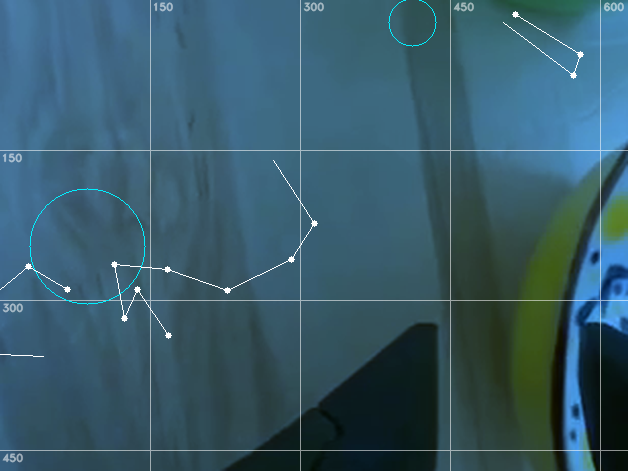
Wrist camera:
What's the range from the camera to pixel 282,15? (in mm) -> Approximately 144 millimetres
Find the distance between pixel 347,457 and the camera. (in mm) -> Approximately 64 millimetres
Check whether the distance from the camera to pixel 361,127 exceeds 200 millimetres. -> No
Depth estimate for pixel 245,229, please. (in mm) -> Approximately 140 millimetres
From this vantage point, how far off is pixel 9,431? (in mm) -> Approximately 127 millimetres
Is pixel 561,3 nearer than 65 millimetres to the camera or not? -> No
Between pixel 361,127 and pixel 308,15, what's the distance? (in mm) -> Approximately 26 millimetres
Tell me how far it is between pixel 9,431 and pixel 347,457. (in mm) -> Approximately 85 millimetres
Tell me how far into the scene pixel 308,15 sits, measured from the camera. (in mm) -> Approximately 146 millimetres
